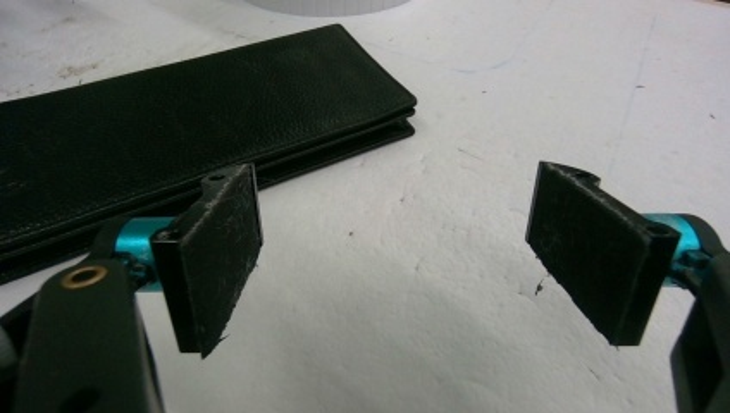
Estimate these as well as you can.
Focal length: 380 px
From the camera's viewpoint, the closer of point column 629, row 159 and point column 267, row 384 is point column 267, row 384.
The photo places point column 179, row 386 at a depth of 11.4 cm.
When point column 586, row 116 and point column 472, row 246 are compared by distance to the camera, the closer is point column 472, row 246.
Seen from the camera, point column 222, row 42 lies at a depth of 24.6 cm.
